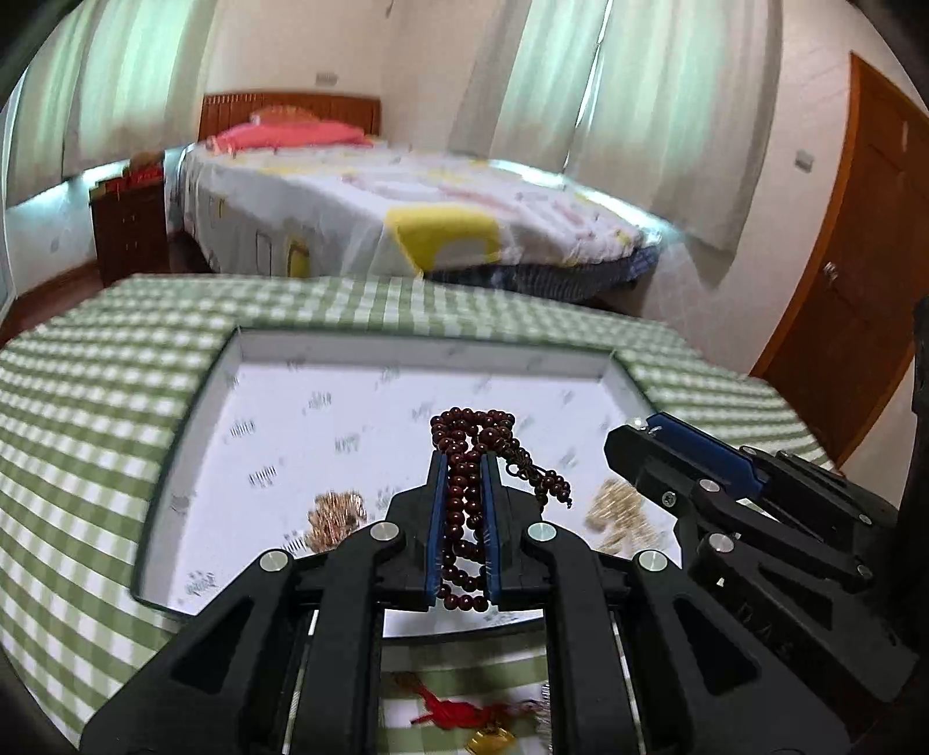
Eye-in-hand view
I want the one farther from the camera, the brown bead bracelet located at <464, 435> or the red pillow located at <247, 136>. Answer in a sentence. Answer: The more distant is the red pillow.
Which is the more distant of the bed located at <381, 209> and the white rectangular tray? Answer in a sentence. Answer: The bed is further away.
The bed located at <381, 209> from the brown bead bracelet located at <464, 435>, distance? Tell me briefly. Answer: 40.5 cm or so.
